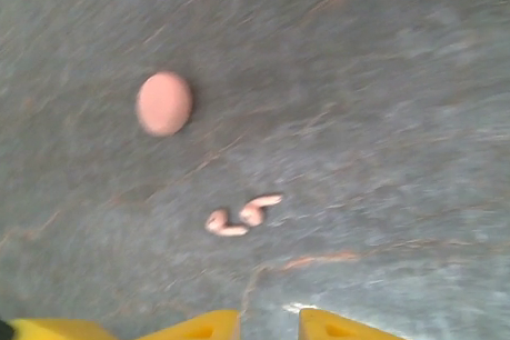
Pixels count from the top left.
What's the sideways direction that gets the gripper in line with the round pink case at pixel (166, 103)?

Left.

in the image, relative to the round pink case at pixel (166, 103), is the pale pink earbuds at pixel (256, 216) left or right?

Right.

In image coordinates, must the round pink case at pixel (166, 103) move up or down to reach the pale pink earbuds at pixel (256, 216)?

Down.

